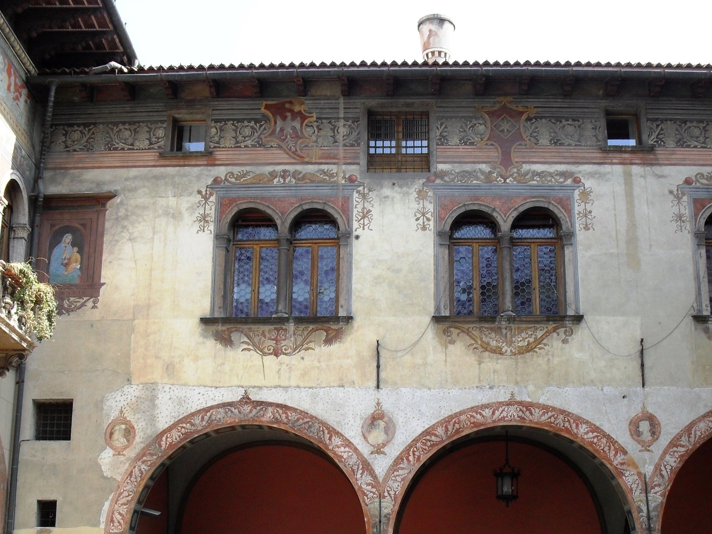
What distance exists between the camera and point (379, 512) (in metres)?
13.8

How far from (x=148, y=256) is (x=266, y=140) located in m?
2.40

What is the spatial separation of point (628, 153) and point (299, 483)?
23.2 ft

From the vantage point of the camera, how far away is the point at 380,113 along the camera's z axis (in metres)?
15.8

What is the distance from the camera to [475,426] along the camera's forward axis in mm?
14083

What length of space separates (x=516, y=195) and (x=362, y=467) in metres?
4.39

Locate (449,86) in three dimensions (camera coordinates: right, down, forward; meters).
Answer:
(1.36, -2.62, 15.56)

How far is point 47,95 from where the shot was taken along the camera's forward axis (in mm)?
15506

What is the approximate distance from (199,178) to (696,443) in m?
7.73

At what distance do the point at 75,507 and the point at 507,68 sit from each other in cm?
836

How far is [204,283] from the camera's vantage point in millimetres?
14850

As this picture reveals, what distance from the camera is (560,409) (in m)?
14.1

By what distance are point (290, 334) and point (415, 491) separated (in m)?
3.64

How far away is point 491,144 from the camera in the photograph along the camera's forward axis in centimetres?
1542

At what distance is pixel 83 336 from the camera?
14.6 metres

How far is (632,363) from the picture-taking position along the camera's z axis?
14336mm

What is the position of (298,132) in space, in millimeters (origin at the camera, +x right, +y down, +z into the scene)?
(-839, -1958, 15543)

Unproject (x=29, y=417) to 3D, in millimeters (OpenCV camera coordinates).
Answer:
(-4394, 2032, 14328)
